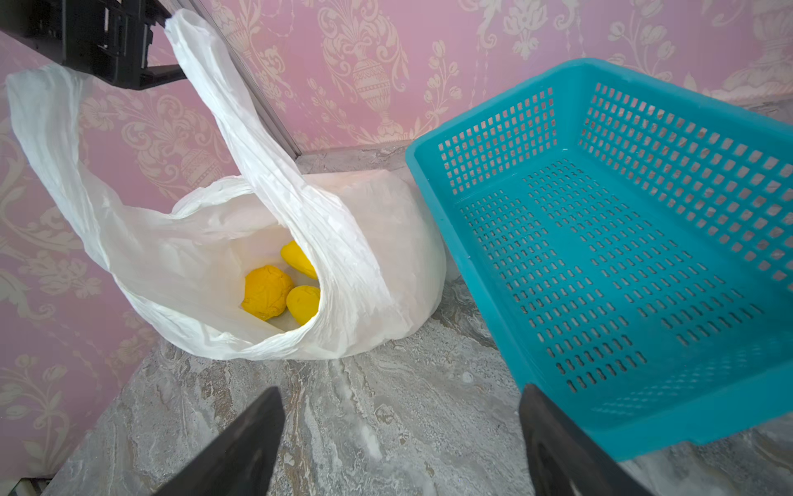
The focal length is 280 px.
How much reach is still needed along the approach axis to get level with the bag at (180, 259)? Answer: Something like 7.7 inches.
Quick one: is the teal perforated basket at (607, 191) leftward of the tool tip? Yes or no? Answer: No.
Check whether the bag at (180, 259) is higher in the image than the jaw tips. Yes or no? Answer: Yes.
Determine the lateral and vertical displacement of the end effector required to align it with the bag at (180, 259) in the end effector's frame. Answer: It's 9.2 inches left and 2.3 inches down in the gripper's frame.
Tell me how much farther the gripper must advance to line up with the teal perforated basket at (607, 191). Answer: Looks like 11.3 inches.
